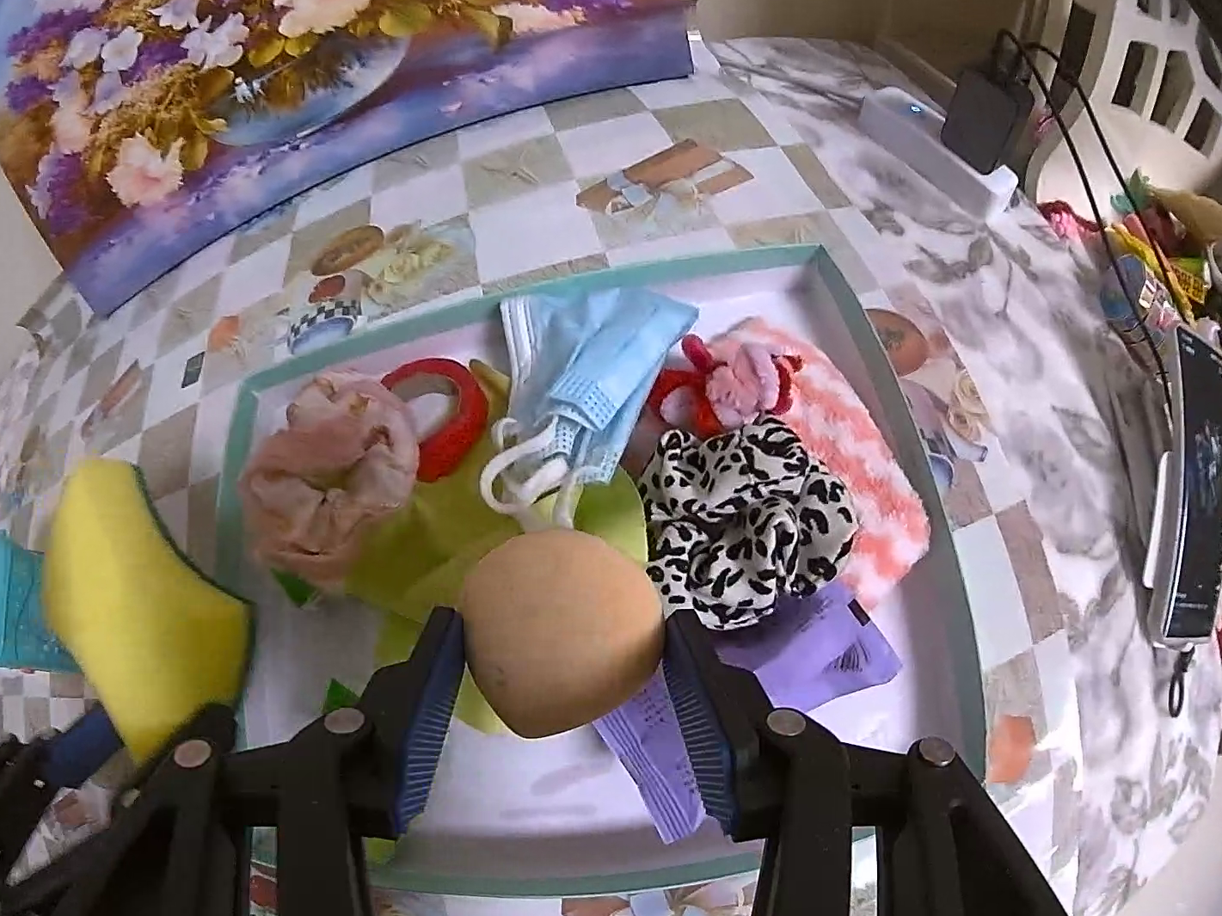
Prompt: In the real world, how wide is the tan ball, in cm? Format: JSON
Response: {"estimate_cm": 4.6}

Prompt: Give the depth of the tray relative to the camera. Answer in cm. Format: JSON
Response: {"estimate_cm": 17.0}

